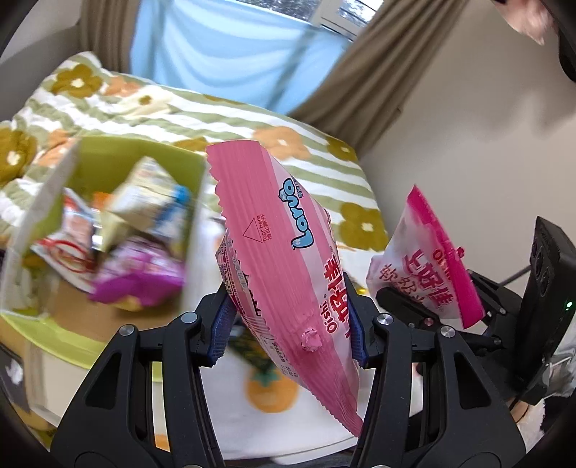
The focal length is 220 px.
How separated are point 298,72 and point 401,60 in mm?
671

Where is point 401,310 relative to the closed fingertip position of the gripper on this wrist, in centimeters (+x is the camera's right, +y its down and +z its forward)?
(10.2, 4.3, 3.5)

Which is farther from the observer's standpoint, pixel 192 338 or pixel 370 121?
pixel 370 121

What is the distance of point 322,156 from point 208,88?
0.869m

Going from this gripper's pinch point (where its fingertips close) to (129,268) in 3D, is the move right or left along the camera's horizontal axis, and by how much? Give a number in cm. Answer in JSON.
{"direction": "left", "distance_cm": 17.4}

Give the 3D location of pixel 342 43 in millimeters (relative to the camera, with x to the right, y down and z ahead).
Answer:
(354, -1127, 1033)

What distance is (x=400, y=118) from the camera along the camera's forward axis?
1.138 meters

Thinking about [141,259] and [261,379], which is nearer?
[141,259]

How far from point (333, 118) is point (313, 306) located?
1437 millimetres

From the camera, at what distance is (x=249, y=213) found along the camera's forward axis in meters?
0.075

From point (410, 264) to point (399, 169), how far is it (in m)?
1.138

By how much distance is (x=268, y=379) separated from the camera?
0.264 metres

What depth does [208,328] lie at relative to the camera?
7.7 centimetres

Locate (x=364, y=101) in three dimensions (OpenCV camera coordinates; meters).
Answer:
(0.496, -0.766, 1.202)

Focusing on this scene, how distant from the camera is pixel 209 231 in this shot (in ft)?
1.209

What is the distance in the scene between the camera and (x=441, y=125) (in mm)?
849

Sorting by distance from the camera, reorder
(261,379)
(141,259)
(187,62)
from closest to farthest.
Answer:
1. (141,259)
2. (261,379)
3. (187,62)

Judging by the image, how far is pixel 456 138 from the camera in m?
0.766

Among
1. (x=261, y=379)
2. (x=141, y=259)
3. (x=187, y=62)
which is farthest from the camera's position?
(x=187, y=62)

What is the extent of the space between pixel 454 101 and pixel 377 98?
0.508 metres

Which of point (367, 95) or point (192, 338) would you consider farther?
point (367, 95)

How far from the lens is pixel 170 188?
0.817 ft

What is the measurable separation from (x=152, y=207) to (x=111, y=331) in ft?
0.604

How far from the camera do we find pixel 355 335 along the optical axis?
80 millimetres

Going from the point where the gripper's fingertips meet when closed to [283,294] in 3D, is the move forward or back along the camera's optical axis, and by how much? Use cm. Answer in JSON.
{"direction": "back", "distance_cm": 5.5}

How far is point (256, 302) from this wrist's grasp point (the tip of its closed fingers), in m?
0.056

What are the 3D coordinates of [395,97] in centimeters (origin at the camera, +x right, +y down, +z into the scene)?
(68.0, -77.8, 111.0)
